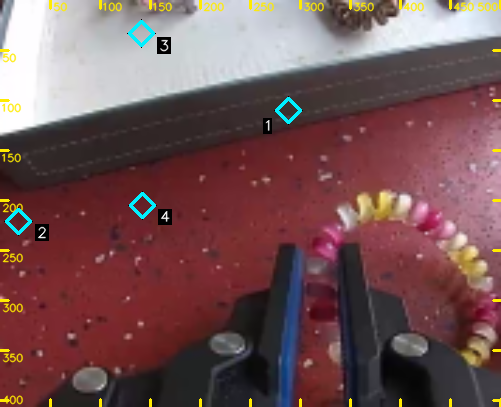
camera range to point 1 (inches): 6.5
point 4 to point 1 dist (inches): 2.6
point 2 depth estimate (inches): 6.5
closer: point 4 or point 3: point 4
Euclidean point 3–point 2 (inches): 4.2
